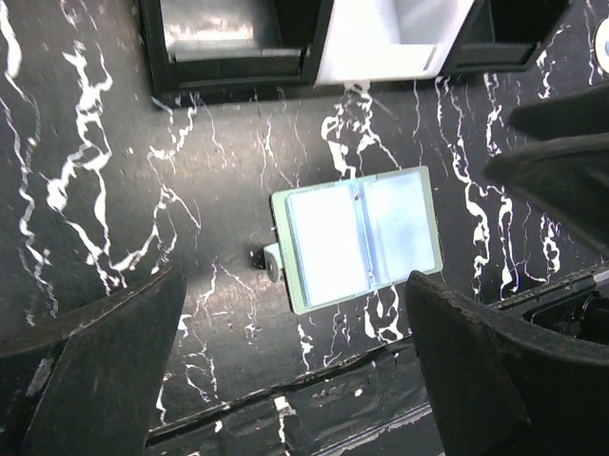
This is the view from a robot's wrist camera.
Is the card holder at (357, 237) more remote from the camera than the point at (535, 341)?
yes

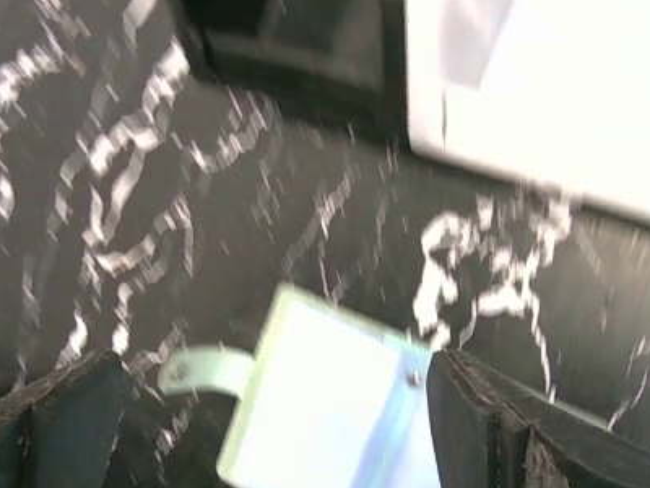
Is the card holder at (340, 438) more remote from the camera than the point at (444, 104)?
yes

